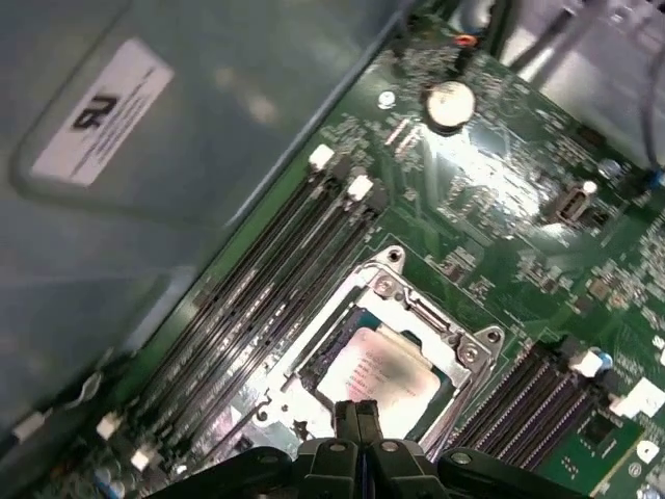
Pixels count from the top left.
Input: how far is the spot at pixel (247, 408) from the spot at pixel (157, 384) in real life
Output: 1.7 inches
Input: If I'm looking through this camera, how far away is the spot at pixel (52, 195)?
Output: 3.2 inches
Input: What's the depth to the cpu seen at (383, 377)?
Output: 6.9 inches
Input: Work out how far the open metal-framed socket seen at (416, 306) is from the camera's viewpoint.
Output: 6.9 inches
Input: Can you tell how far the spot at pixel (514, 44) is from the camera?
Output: 7.7 inches
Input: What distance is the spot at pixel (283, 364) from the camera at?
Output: 7.3 inches
